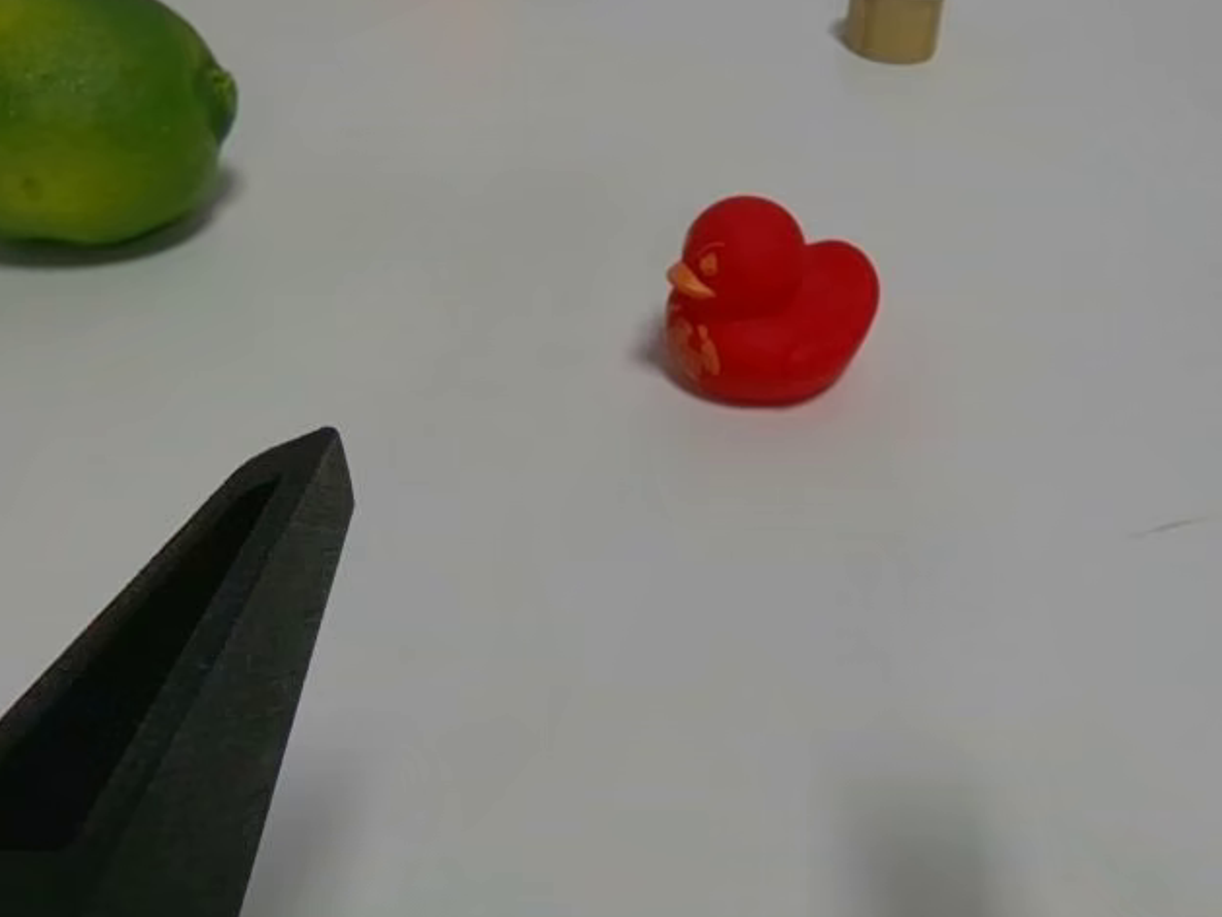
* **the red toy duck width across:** 44 millimetres.
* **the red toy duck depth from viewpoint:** 276 millimetres.
